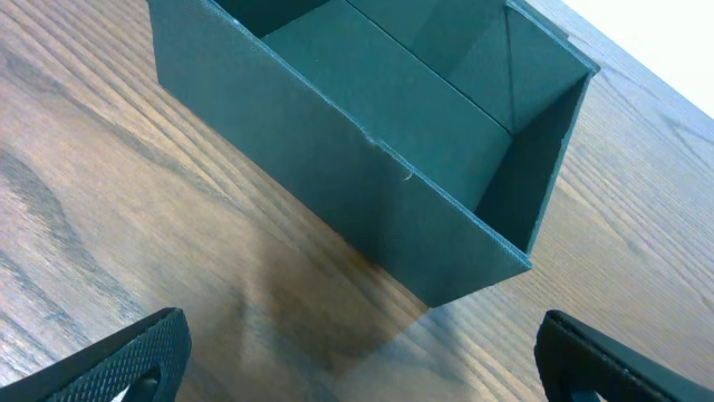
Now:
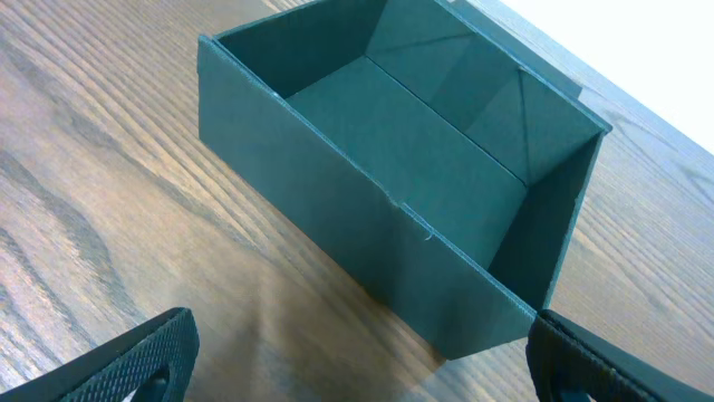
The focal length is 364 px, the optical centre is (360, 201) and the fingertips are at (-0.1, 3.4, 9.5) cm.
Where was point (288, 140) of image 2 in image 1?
[256, 77]
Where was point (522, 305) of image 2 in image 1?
[507, 244]
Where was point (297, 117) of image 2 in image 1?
[263, 49]
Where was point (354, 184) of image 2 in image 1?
[327, 122]
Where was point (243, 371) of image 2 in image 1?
[221, 325]
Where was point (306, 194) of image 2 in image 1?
[277, 137]
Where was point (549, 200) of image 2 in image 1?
[534, 145]
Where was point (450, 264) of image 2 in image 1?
[431, 204]
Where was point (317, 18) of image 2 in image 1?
out of view
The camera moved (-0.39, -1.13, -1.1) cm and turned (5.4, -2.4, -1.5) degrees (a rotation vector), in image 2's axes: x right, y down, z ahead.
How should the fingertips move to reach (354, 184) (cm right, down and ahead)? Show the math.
In image 1: (327, 122)
Lens distortion: small
Without the rotation = (327, 122) rotated by (-5.4, 2.4, 1.5) degrees = (344, 157)
Disparity in y = 157 - 184 = -27 px
Pixels from centre = 157 - 201 = -44 px
Depth = (focal length × move down - pixels from centre × move ahead) / disparity = (364 × (-1.13) - (-44) × (-1.1)) / (-27) = (-411.32 - 48.4) / (-27) = -459.72 / (-27) = 17.0 cm
Right of the camera = (x - centre x) × depth / focal length = (354 - 360) × 17.0 / 364 = -0.3 cm
Down from the camera = (y - centre y) × depth / focal length = (184 - 201) × 17.0 / 364 = -0.8 cm
Offset = (right, down, depth) - fingertips = (-0.3, -0.8, 17.0) - (-0.1, 3.4, 9.5) = (-0.2, -4.2, 7.5) cm
Would the fingertips close on that exact spot? no
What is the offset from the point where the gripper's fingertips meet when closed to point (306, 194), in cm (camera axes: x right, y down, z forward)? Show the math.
In image 1: (277, 137)
Lens distortion: small
Without the rotation = (277, 137) rotated by (-5.4, 2.4, 1.5) degrees = (295, 170)
Disparity in y = 170 - 194 = -24 px
Pixels from centre = 170 - 201 = -31 px
Depth = (focal length × move down - pixels from centre × move ahead) / disparity = (364 × (-1.13) - (-31) × (-1.1)) / (-24) = (-411.32 - 34.1) / (-24) = -445.42 / (-24) = 18.6 cm
Right of the camera = (x - centre x) × depth / focal length = (306 - 360) × 18.6 / 364 = -2.8 cm
Down from the camera = (y - centre y) × depth / focal length = (194 - 201) × 18.6 / 364 = -0.4 cm
Offset = (right, down, depth) - fingertips = (-2.8, -0.4, 18.6) - (-0.1, 3.4, 9.5) = (-2.7, -3.8, 9.1) cm
Would the fingertips close on that exact spot? no
